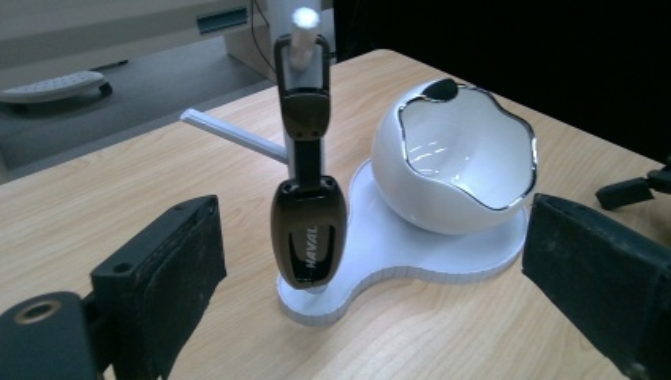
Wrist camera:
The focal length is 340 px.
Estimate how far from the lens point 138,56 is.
Around 1229 mm
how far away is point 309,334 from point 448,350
Around 99 mm
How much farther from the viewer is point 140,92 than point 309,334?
Around 1401 mm
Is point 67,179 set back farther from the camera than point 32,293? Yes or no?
Yes
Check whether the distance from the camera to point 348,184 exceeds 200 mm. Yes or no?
Yes
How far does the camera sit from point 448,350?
Around 241 mm
